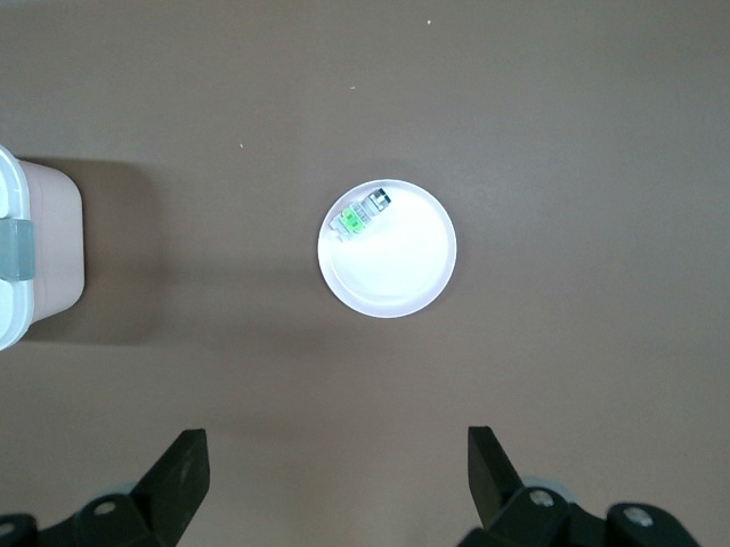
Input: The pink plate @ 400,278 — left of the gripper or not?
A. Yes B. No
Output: B
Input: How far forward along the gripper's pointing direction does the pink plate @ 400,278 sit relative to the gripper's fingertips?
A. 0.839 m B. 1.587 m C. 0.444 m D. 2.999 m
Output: C
